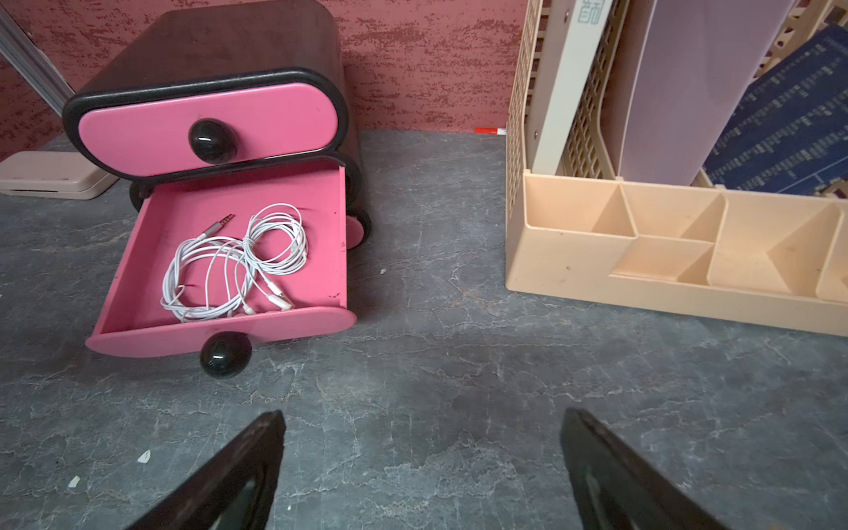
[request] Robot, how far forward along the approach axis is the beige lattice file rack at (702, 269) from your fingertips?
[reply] 16.6 cm
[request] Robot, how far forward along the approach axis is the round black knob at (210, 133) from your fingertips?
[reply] 15.9 cm
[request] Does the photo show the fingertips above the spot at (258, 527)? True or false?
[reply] true
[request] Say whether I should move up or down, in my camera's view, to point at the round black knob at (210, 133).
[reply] up
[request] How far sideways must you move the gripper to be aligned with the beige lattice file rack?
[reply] right by 24.5 cm
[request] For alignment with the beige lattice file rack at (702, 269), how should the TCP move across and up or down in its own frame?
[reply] right by 24.5 cm and down by 3.5 cm
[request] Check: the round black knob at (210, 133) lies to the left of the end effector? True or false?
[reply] true
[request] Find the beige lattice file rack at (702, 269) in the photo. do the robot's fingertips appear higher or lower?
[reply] lower
